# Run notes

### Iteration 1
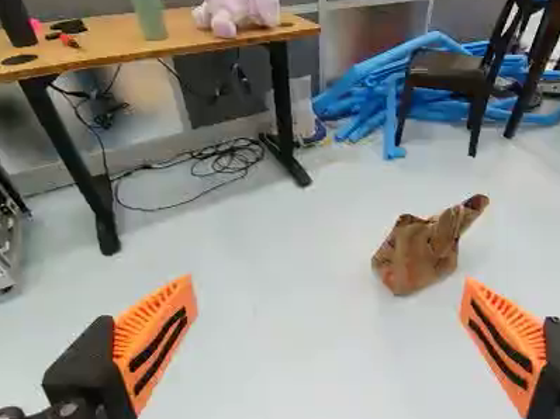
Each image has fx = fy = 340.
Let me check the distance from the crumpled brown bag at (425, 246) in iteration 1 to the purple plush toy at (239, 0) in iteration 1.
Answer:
About 1.02 metres.

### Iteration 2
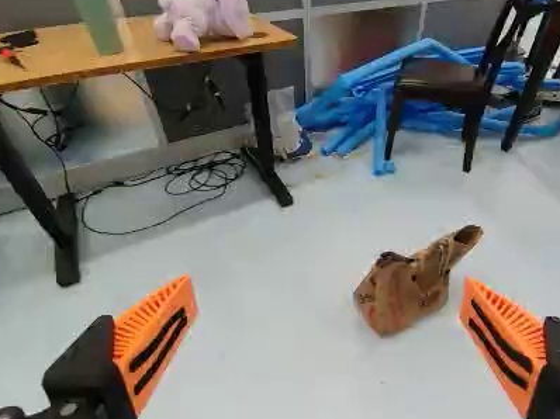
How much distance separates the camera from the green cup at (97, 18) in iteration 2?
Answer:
Its depth is about 1.01 metres.

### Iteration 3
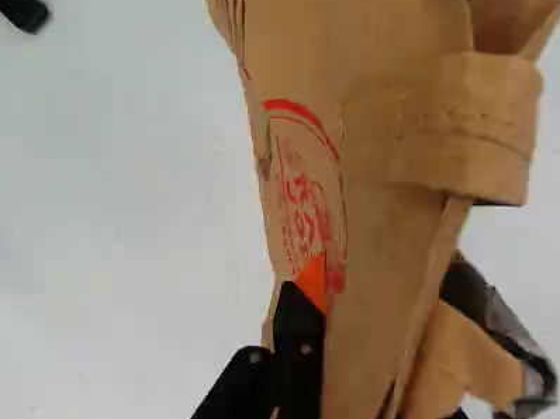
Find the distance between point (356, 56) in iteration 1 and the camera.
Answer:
About 2.11 metres.
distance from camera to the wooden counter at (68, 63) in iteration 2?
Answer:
1.03 metres from the camera.
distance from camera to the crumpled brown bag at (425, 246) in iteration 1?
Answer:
The depth is 1.05 metres.
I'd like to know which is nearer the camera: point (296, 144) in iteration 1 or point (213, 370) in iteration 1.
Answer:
Pretty sure it's point (213, 370) in iteration 1.
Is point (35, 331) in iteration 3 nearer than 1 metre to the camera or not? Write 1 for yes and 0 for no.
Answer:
1
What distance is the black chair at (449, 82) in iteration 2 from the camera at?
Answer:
It's 1.50 metres away.
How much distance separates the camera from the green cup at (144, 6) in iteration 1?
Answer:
Estimated at 1.11 metres.
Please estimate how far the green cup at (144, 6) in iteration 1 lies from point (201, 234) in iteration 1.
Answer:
My estimate is 0.83 metres.
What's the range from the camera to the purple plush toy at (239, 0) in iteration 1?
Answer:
Its depth is about 1.16 metres.
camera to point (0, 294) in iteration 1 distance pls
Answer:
I'd estimate 1.33 metres.
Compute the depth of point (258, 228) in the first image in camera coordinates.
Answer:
Somewhere near 1.48 metres.
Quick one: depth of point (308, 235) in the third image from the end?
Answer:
Its depth is about 1.42 metres.
